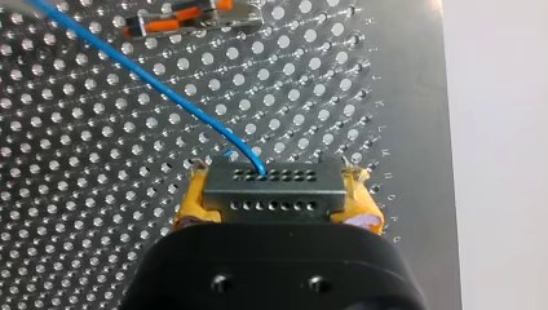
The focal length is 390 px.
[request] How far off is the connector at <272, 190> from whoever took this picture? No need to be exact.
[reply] 12 centimeters
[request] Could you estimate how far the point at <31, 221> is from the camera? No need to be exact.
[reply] 37 centimeters
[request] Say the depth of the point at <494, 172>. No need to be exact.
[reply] 32 centimeters
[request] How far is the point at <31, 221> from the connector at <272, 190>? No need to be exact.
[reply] 35 centimeters
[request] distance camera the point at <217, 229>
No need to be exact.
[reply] 9 centimeters
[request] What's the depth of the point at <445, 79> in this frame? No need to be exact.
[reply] 29 centimeters
